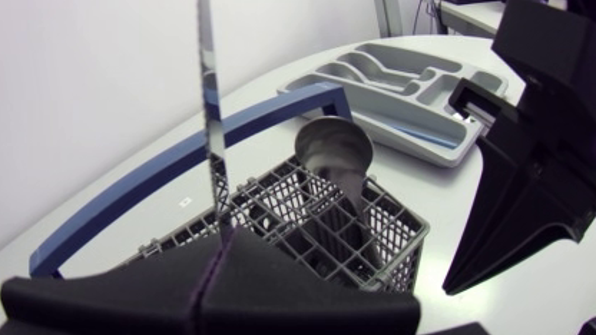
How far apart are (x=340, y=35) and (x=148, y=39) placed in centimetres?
70.1

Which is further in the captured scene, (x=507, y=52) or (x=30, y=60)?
(x=30, y=60)

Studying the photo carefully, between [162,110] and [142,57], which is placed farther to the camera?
[162,110]

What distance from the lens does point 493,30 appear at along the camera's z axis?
828mm

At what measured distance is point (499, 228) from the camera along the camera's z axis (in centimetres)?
13.8

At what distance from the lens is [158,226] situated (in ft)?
1.450

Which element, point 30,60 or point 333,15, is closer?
point 30,60

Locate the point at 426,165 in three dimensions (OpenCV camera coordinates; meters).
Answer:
(0.179, -0.001, 0.428)

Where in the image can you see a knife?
(211, 118)

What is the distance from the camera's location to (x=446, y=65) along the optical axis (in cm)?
57.8

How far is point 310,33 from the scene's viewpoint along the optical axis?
3.206ft

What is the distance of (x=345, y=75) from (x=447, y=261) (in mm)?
443

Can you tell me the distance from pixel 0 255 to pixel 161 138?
45.7 cm

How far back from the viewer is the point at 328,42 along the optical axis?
1053 mm

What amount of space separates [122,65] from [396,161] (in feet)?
1.855

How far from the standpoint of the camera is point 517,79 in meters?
0.551

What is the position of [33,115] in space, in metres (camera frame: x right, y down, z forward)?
(-0.508, -0.098, 0.472)

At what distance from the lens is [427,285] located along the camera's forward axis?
290 mm
